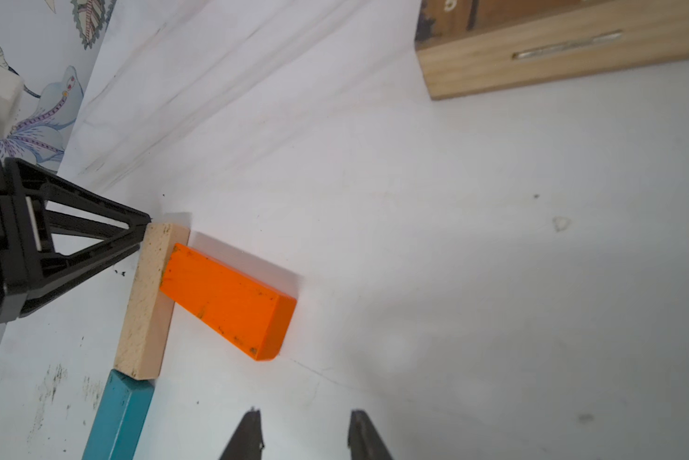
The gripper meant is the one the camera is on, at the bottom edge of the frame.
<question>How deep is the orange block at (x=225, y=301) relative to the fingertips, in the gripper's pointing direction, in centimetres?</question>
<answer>5.9 centimetres</answer>
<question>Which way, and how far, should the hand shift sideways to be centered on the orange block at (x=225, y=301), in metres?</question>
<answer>Left by 0.037 metres</answer>
